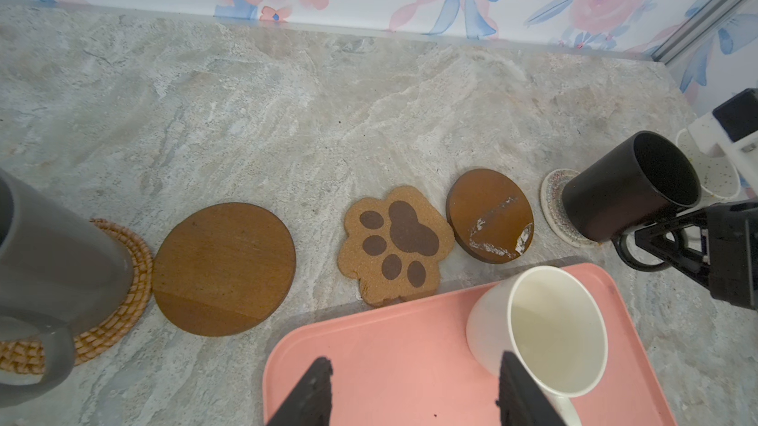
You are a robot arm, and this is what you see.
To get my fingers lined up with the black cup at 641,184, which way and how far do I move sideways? right: 0.217m
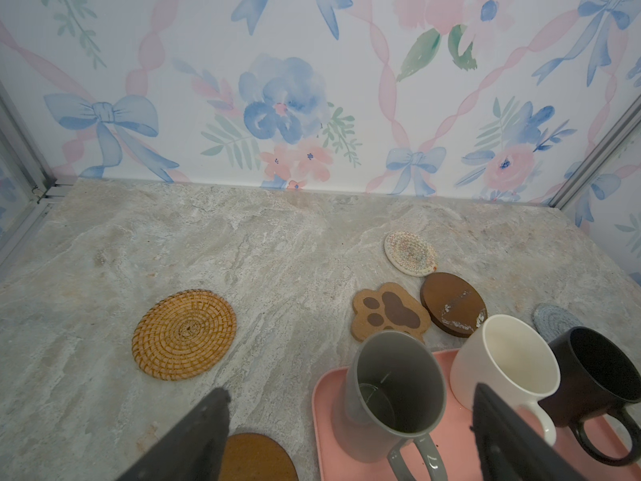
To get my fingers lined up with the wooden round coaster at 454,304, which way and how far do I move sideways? right: 0.167m
